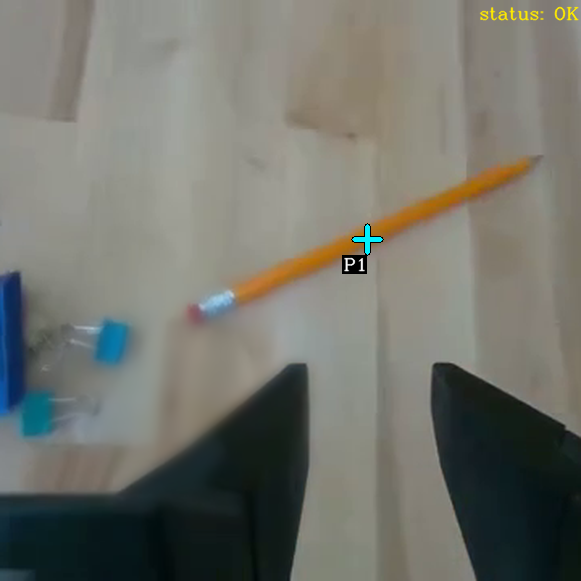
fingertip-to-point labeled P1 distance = 13.0 cm
